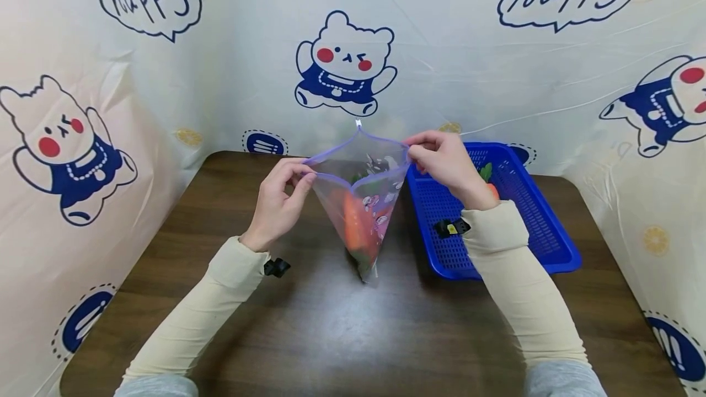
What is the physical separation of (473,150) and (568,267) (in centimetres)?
34.4

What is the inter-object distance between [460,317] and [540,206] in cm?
29.3

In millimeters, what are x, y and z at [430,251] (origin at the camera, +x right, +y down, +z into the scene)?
(116, 102, 445)

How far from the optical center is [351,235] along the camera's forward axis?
476 millimetres

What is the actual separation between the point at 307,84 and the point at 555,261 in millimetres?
603

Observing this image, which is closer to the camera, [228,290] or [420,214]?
[228,290]

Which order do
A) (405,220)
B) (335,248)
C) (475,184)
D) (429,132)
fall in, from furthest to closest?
(405,220), (335,248), (429,132), (475,184)

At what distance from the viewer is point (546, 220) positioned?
507 millimetres

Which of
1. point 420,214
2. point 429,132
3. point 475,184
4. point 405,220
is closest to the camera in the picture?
point 475,184

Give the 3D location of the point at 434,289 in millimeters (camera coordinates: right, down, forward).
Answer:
(143, 201, 514)

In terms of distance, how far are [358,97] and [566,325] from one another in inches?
20.38

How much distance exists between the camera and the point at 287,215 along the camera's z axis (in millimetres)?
339

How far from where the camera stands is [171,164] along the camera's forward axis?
0.639 metres

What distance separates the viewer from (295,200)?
345mm

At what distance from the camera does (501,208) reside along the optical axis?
1.004ft

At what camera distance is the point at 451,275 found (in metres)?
0.423

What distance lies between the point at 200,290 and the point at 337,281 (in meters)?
0.252

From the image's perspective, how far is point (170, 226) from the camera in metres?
0.579

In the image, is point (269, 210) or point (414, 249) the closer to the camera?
point (269, 210)

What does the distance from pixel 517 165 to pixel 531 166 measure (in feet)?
0.482

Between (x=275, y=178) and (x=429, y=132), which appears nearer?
(x=275, y=178)

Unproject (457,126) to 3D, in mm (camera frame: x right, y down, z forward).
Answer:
(214, -180, 586)

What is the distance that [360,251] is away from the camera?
484mm
